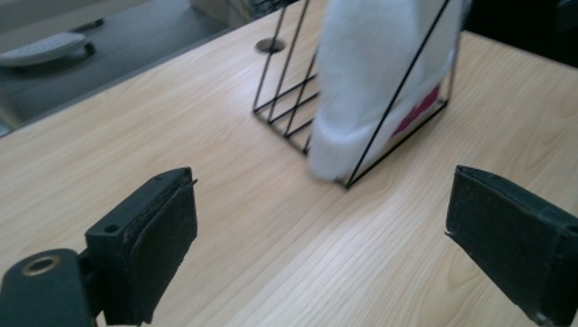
Input: Say which is nearer to the lens: the spot at (87, 45) or the spot at (423, 41).
Output: the spot at (423, 41)
Input: Camera-to-spot at (295, 82) range? Roughly is fine.
Output: 16 inches
Input: What's the straight distance from the spot at (87, 45) over to the spot at (301, 113)? Roughly is fine.
Output: 67 inches
